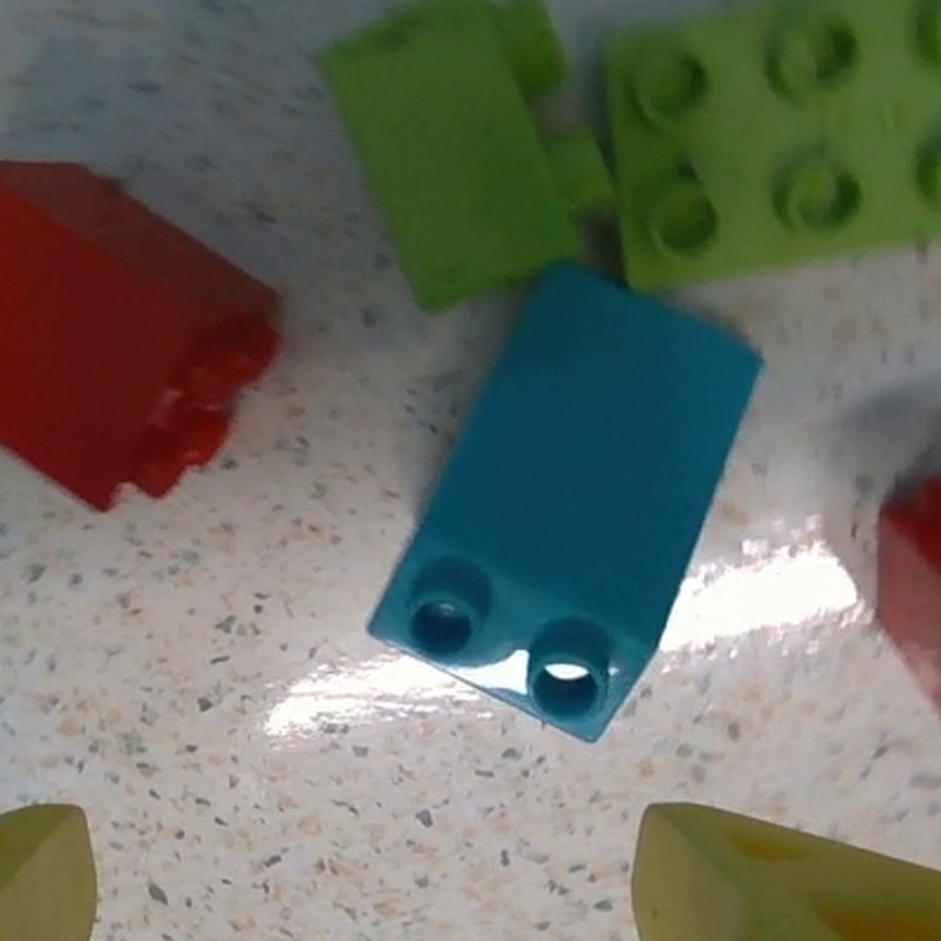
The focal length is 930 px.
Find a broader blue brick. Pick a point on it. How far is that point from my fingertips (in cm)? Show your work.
Where the fingertips would meet: at (362, 852), depth ≈ 9.3 cm
Broader blue brick: at (542, 570), depth ≈ 10.8 cm
Ahead = object depth - fingertip depth = 10.8 - 9.3 = 1.5 cm
Right of the fingertips ≈ 2.1 cm
Down from the fingertips ≈ -2.7 cm
Total distance = √(ahead² + right² + down²) = √(1.5² + 2.1² + (-2.7)²) = 3.7 cm
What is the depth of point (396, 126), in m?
0.101
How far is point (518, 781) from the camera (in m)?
0.161
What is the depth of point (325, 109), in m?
0.132
